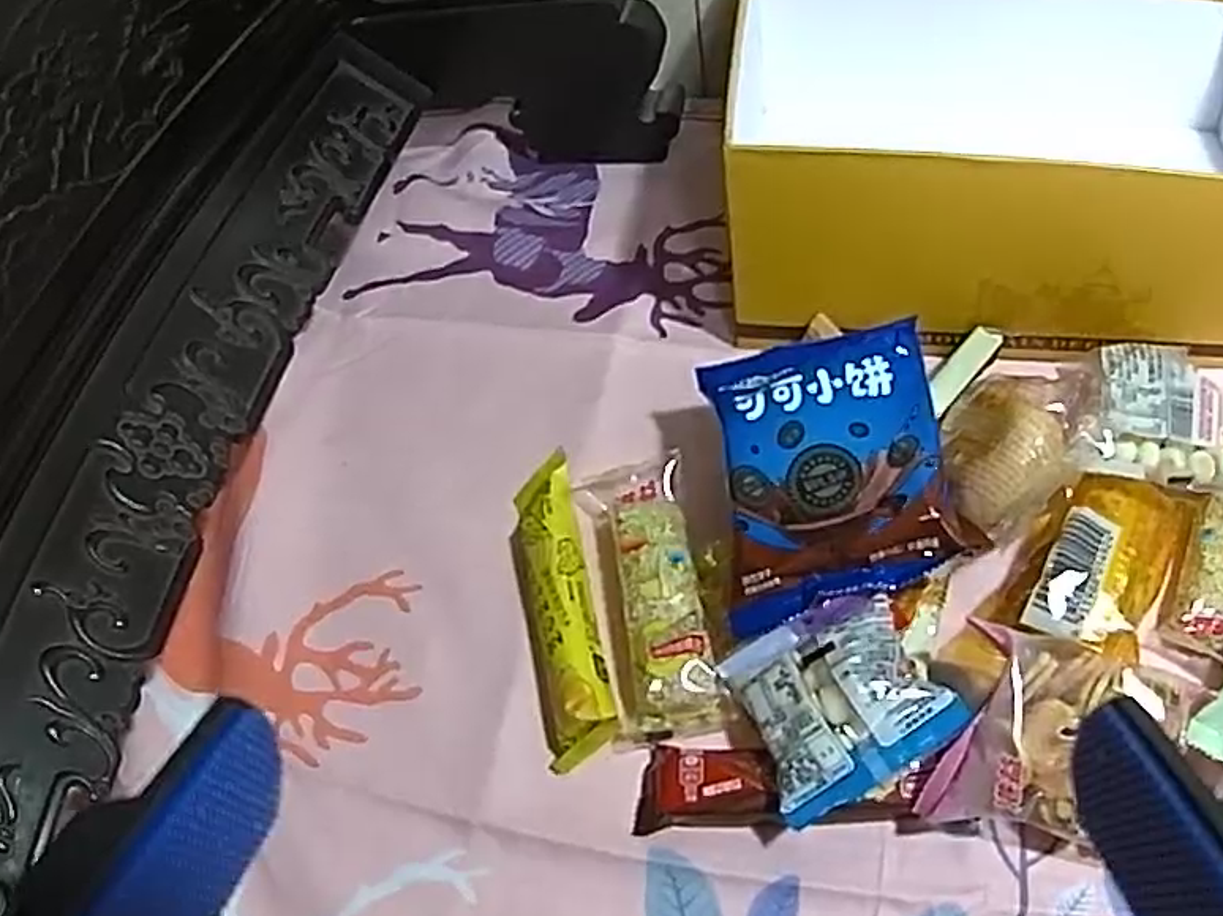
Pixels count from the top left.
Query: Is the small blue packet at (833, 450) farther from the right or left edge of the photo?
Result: Left
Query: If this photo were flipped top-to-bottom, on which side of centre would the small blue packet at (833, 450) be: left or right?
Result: Right
